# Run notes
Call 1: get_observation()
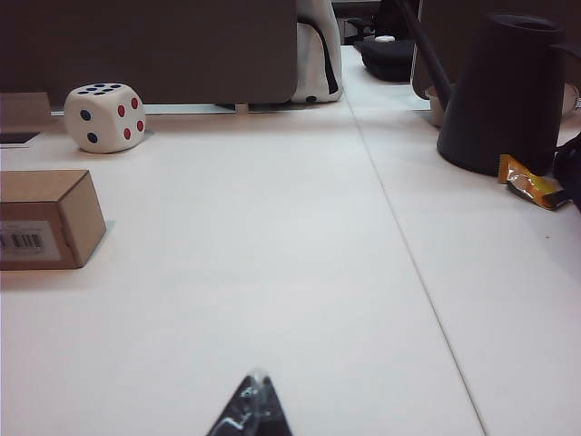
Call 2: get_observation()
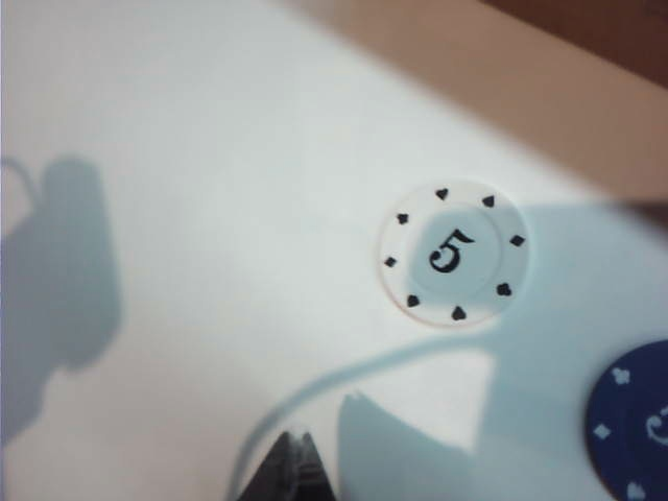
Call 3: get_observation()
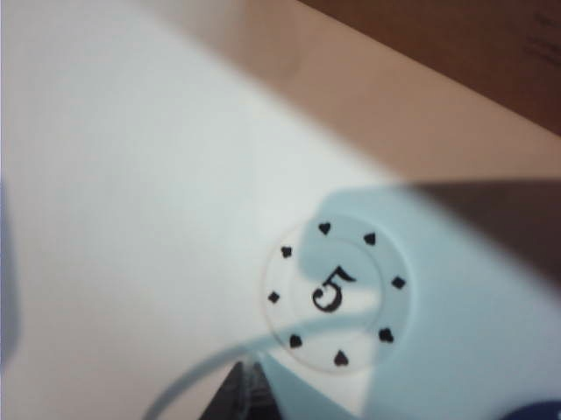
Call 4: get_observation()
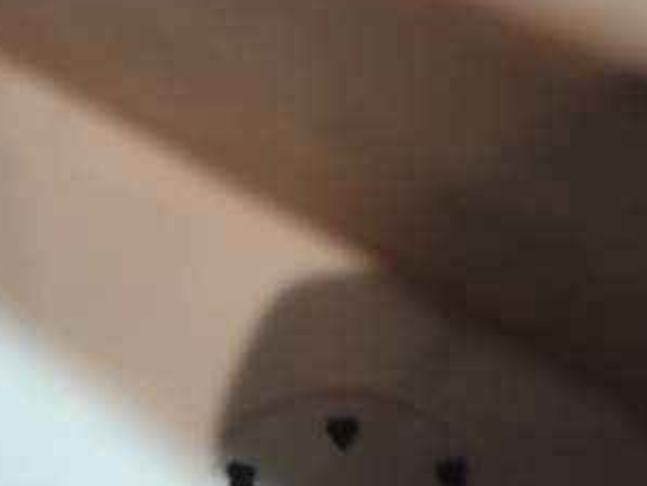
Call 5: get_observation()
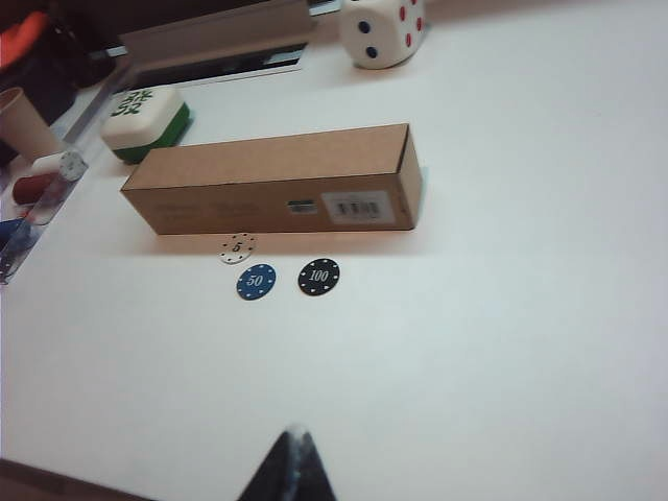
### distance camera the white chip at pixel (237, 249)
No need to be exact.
roughly 47 cm

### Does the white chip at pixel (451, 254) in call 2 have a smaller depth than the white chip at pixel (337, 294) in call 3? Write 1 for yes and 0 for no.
0

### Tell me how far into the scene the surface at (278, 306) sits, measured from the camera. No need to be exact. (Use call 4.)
roughly 10 cm

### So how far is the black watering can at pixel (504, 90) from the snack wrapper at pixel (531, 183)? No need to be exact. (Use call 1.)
roughly 11 cm

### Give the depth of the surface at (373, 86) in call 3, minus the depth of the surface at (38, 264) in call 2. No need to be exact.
-9 cm

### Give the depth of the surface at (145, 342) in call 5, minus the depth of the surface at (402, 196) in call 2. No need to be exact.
30 cm

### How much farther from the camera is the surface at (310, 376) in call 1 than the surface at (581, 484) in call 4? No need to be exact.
17 cm

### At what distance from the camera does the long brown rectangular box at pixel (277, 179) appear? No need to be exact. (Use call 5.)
roughly 41 cm

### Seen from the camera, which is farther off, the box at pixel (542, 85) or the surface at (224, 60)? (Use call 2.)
the surface at (224, 60)

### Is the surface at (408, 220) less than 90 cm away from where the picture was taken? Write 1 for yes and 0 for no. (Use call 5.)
1

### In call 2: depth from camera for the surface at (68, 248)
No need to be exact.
roughly 19 cm

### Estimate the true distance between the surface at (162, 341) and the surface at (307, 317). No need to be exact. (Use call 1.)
roughly 11 cm

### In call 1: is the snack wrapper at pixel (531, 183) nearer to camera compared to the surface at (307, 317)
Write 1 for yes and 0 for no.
0

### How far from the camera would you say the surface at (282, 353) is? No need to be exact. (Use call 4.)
roughly 10 cm

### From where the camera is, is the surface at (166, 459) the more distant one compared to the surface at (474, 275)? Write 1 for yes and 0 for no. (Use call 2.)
1

